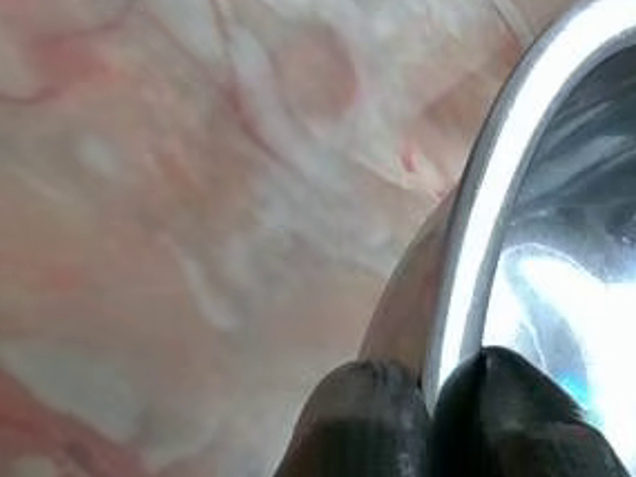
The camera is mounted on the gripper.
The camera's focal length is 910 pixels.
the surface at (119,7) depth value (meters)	0.273
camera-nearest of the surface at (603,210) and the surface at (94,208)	surface at (603,210)
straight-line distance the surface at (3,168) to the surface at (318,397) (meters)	0.144
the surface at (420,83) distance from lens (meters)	0.411
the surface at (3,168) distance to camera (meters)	0.207
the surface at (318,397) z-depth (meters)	0.086
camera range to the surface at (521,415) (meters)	0.081
